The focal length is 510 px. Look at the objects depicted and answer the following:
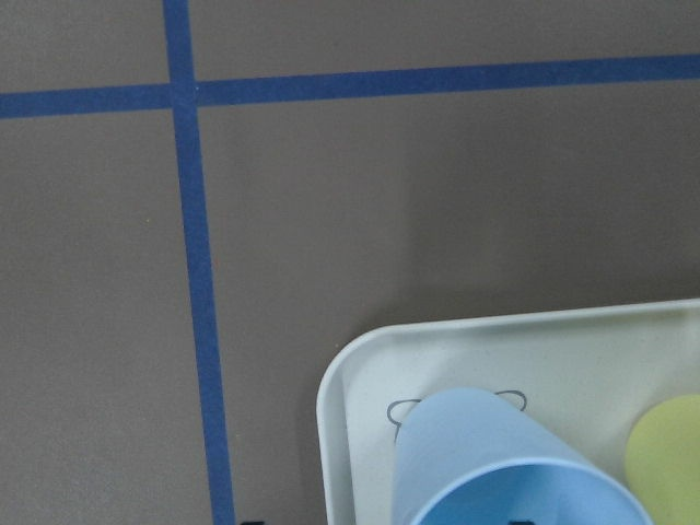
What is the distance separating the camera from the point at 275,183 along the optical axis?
0.682 ft

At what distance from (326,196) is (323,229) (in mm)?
14

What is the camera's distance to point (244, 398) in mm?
218

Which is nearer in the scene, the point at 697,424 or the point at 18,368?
the point at 697,424

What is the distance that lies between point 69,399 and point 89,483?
0.039 meters

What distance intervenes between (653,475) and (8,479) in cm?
26.6

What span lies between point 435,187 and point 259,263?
79 mm

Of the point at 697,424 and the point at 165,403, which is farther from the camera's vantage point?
the point at 165,403

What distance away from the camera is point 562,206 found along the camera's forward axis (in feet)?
0.693

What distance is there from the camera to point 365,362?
213 mm

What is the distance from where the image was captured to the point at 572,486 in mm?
176

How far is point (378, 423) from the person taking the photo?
0.218 m

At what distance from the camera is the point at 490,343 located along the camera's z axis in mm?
214

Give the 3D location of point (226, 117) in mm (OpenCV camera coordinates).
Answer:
(-50, -59, 204)

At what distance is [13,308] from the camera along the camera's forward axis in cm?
21.1

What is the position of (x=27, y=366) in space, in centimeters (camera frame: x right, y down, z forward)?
(-13.6, 4.3, 21.4)

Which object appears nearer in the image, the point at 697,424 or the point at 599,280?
the point at 697,424

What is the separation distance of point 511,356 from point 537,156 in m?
0.084

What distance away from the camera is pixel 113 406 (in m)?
0.217

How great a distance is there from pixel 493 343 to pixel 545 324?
2.3 centimetres

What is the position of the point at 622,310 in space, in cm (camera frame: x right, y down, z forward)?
(11.0, 1.8, 20.6)
